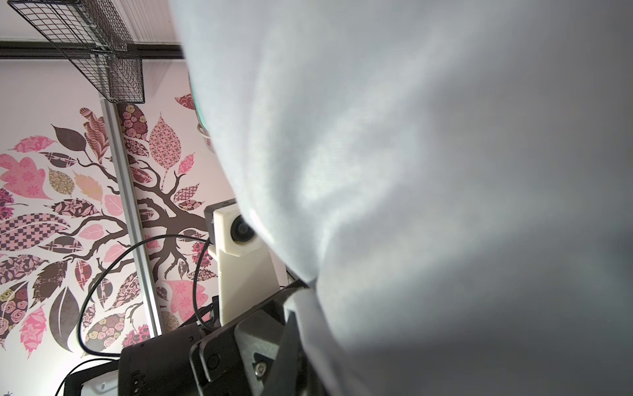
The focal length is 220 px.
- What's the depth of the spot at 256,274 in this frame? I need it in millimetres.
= 177
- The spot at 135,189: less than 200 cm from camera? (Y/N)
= Y
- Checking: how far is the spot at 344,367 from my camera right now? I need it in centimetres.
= 6.1
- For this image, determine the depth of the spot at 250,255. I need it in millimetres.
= 171
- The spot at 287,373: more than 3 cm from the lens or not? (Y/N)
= Y
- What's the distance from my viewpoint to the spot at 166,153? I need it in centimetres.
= 71.9
